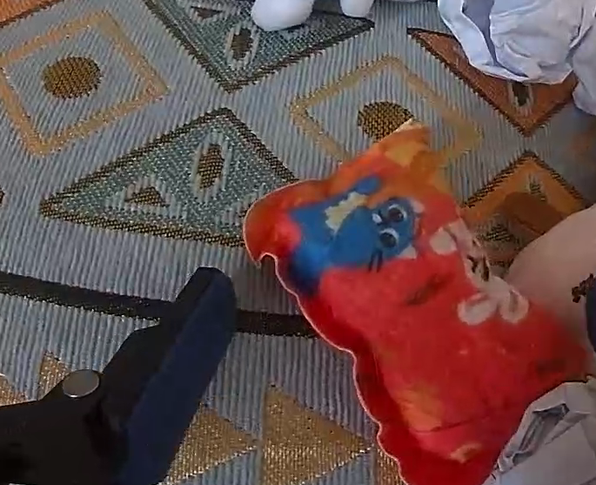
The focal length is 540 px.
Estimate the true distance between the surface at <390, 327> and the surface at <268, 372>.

About 3.2 centimeters.

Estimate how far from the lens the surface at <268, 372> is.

About 12.6 centimeters.

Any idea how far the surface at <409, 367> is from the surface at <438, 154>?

About 7.4 centimeters.

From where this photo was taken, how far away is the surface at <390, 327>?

About 11.3 centimeters.

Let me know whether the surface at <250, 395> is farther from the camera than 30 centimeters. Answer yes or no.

No.

